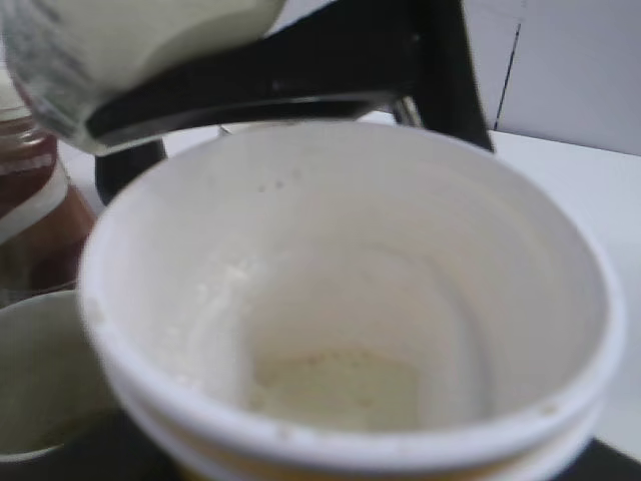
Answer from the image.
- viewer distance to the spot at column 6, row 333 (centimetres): 20
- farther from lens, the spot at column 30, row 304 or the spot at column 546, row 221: spot at column 30, row 304
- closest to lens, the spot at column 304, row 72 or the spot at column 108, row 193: spot at column 304, row 72
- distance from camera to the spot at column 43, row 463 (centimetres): 6
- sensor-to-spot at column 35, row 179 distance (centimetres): 23
